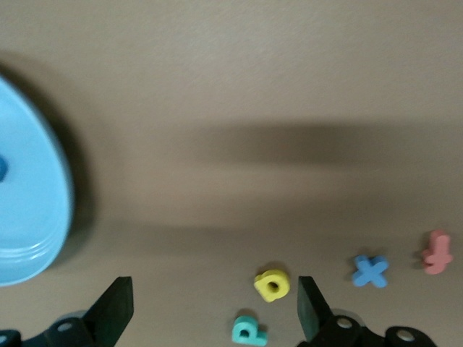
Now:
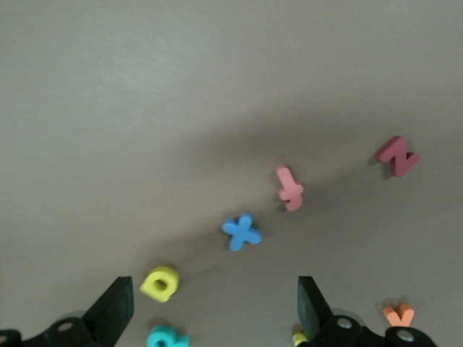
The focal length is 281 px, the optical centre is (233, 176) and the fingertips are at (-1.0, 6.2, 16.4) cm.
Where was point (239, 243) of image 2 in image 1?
[364, 281]
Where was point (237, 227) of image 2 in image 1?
[371, 268]
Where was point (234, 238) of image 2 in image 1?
[363, 276]
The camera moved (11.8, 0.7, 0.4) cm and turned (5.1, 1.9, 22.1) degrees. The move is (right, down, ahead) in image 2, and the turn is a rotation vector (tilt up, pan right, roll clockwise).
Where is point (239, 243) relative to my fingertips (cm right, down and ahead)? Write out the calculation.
Match in image 1: (364, 281)
Lens distortion: small
Without the rotation = (364, 281) rotated by (-5.1, -1.9, -22.1) degrees = (391, 251)
Shift in x = 391 - 239 = 152 px
Pixels from centre = 391 - 233 = 158 px
Depth = (focal length * move right - pixels from centre * move ahead) / shift = (281 * 11.8 - 158 * 0.4) / 152 = (3315.8 - 63.2) / 152 = 3252.6 / 152 = 21.4 cm
Right of the camera = (x - centre x) * depth / focal length = (239 - 233) * 21.4 / 281 = 0.5 cm
Down from the camera = (y - centre y) * depth / focal length = (243 - 176) * 21.4 / 281 = 5.1 cm
From the fingertips = (right, down, depth) - fingertips = (0.5, 5.1, 21.4) - (-1.0, 6.2, 16.4) = (1.5, -1.1, 5.0) cm
Between the fingers? no
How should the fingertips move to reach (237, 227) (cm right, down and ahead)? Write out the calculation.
Match in image 1: (371, 268)
Lens distortion: small
Without the rotation = (371, 268) rotated by (-5.1, -1.9, -22.1) degrees = (392, 236)
Shift in x = 392 - 237 = 155 px
Pixels from centre = 392 - 233 = 159 px
Depth = (focal length * move right - pixels from centre * move ahead) / shift = (281 * 11.8 - 159 * 0.4) / 155 = (3315.8 - 63.6) / 155 = 3252.2 / 155 = 21.0 cm
Right of the camera = (x - centre x) * depth / focal length = (237 - 233) * 21.0 / 281 = 0.3 cm
Down from the camera = (y - centre y) * depth / focal length = (227 - 176) * 21.0 / 281 = 3.8 cm
From the fingertips = (right, down, depth) - fingertips = (0.3, 3.8, 21.0) - (-1.0, 6.2, 16.4) = (1.3, -2.4, 4.6) cm
Between the fingers? no
